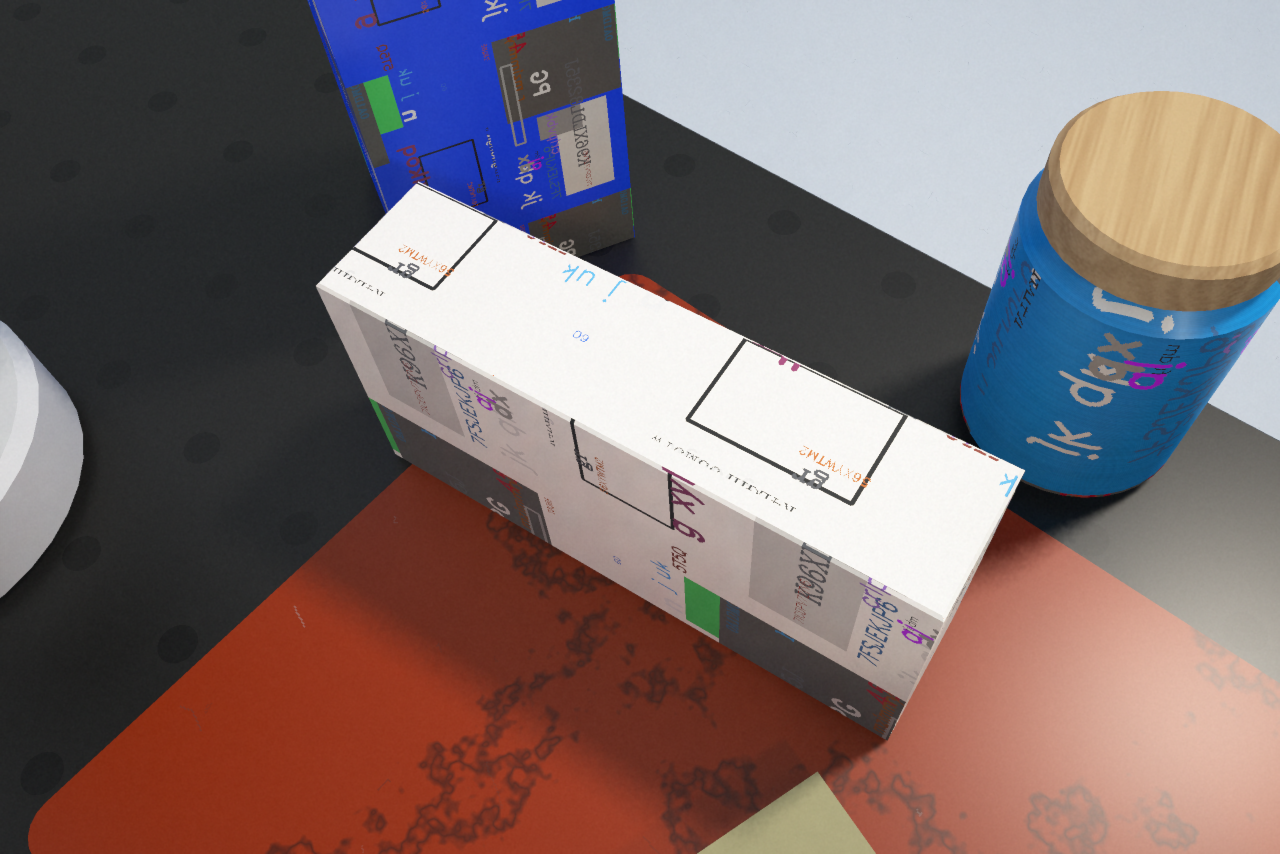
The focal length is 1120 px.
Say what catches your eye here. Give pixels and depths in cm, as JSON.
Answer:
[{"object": "box", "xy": [670, 451], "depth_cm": 24.2}]

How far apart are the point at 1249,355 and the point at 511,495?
1085 mm

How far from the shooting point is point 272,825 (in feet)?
0.941

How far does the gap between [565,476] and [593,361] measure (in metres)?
0.034

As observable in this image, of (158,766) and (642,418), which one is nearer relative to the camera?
(642,418)

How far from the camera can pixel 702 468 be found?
240 mm

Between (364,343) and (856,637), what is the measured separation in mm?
141

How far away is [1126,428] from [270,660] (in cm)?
23.7

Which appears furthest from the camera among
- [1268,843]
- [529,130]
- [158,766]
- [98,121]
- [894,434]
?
[98,121]

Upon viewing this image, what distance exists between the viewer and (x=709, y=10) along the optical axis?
1.491 m

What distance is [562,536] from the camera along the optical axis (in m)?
0.312

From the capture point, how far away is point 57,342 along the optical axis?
374 millimetres

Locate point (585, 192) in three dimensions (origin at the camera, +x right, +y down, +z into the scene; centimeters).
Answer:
(-1.7, -7.5, 35.7)

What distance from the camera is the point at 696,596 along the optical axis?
0.944 feet

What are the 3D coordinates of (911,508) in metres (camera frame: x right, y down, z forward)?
(0.056, 0.017, 0.232)

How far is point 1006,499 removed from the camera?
232mm

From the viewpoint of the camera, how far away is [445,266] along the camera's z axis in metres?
0.273

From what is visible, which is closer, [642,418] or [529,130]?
[642,418]
